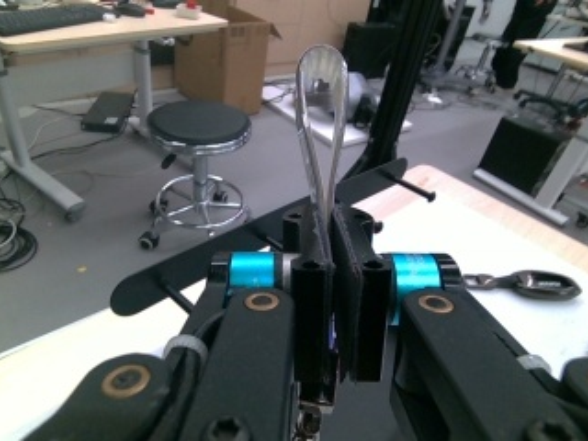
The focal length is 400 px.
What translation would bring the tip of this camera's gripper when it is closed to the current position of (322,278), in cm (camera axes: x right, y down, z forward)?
(-0.1, 0.4, -3.4)

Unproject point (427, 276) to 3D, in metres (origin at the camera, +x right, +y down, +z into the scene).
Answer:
(0.027, 0.011, 0.081)

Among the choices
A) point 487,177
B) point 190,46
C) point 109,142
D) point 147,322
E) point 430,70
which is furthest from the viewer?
point 430,70

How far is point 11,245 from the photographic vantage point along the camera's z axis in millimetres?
1276

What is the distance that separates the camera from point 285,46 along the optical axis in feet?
9.151

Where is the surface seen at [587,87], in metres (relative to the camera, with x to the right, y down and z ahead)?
(2.485, -1.131, 3.414)

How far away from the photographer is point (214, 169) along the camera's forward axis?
72.18 inches

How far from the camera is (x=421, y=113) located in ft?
9.387

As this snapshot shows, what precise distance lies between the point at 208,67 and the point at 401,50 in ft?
4.133

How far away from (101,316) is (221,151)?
815 millimetres

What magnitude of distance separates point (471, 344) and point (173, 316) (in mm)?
398

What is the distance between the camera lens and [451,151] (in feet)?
7.843

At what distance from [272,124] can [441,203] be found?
180.0cm

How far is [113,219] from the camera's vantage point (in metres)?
1.458

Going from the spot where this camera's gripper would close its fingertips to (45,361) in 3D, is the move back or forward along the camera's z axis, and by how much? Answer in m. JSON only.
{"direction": "forward", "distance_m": 0.243}

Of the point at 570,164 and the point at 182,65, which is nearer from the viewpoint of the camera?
the point at 570,164

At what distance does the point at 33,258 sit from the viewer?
1.259 meters

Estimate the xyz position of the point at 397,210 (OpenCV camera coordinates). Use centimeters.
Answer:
(16.2, -1.6, 63.1)

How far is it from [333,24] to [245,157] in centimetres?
164.1

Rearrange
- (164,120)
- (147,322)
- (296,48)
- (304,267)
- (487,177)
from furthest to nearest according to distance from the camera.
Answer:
(296,48) > (487,177) > (164,120) > (147,322) > (304,267)

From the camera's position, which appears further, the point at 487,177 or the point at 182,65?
the point at 182,65

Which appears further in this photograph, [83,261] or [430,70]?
[430,70]

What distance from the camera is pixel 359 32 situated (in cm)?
298.4

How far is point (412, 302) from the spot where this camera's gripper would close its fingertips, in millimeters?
45

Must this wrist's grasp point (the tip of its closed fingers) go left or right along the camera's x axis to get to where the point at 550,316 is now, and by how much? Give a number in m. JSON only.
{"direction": "right", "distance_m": 0.303}

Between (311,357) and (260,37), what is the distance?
2.331 m

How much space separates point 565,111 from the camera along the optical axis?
3134 mm
